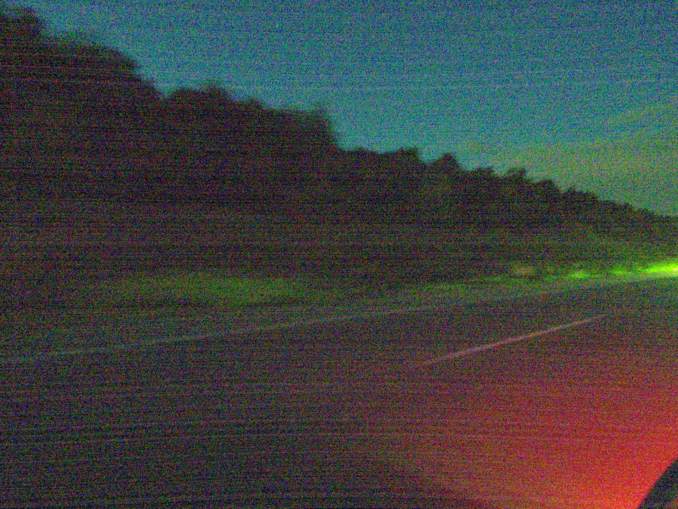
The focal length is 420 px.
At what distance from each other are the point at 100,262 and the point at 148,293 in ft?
10.4

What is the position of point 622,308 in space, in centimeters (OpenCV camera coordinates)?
(748, 136, 1088)

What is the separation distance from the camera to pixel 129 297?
34.9 ft

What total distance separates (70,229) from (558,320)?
14181 millimetres

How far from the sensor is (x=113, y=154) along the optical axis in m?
19.5

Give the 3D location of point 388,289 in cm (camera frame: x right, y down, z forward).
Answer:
(193, 131, 1626)

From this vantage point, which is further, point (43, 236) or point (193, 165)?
point (193, 165)

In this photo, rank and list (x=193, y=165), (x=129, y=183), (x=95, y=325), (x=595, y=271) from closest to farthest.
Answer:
(x=95, y=325), (x=129, y=183), (x=193, y=165), (x=595, y=271)

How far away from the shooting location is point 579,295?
14.2 metres

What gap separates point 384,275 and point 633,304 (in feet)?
30.7

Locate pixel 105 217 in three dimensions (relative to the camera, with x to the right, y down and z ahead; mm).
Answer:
(-8116, -1240, 14899)

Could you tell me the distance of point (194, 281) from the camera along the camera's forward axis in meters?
12.2

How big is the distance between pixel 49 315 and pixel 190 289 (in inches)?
122

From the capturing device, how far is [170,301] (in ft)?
36.7

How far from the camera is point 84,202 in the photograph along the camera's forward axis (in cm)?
1579

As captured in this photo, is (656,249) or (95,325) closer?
(95,325)

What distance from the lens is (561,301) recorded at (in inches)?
494

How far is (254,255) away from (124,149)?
8.64 metres

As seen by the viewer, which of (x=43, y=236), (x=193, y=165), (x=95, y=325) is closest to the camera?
(x=95, y=325)

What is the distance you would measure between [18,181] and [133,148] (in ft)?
19.4

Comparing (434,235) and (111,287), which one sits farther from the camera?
(434,235)

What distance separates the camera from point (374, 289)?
52.7 ft

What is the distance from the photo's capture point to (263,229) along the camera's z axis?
58.7ft
